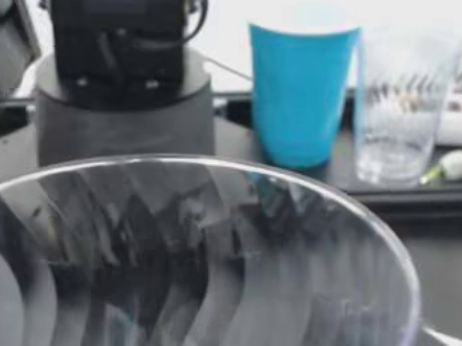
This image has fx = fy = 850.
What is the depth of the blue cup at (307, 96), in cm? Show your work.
Real span ≈ 6.6 cm
Endpoints: (254, 94), (343, 98)
Span in pixels = sqrt((343 - 254)^2 + (98 - 94)^2) = 89 px
Depth = focal length * real span / span in pixels = 850 * 6.6 / 89 = 63.0 cm
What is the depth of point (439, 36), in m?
0.616
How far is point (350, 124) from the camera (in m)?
0.718
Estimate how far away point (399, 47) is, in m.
0.611
